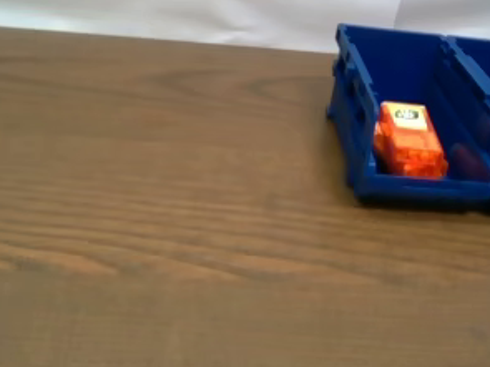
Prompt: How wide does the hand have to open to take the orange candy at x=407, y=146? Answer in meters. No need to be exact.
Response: 0.05

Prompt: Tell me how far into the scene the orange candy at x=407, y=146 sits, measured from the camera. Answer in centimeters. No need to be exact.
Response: 39

